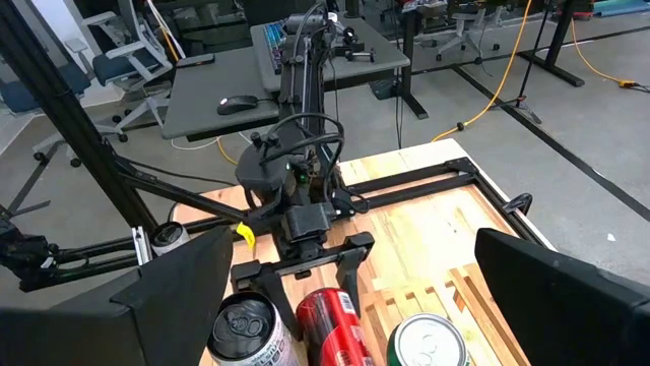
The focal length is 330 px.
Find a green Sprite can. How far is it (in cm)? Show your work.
Position in the image: (425, 342)
Edge pixels: (389, 339), (463, 339)
Apparent size = 463 − 389 = 74 px
Real size ≈ 5.7 cm
Depth = focal length × real size ÷ apparent size = 330 × 5.7 ÷ 74 = 25.4 cm
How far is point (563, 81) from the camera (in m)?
2.75
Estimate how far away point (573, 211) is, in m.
1.74
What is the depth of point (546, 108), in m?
2.48
